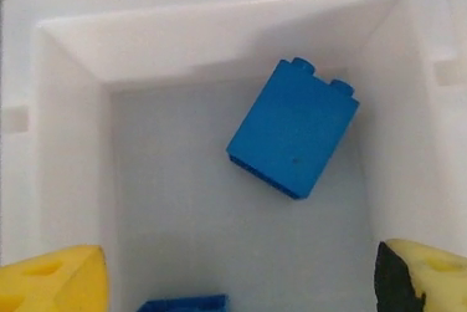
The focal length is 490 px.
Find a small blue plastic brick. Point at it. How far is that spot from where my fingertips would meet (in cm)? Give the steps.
Where the fingertips would meet: at (236, 267), depth ≈ 9.4 cm
Small blue plastic brick: at (290, 134), depth ≈ 16.6 cm
Forward = object depth - fingertip depth = 16.6 - 9.4 = 7.2 cm
Right of the fingertips ≈ 1.9 cm
Down from the fingertips ≈ -1.8 cm
Total distance = sqrt(forward^2 + right^2 + down^2) = sqrt(7.2^2 + 1.9^2 + (-1.8)^2) = 7.7 cm
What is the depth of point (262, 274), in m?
0.185
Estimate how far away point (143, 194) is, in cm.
19.3
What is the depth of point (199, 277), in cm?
18.5
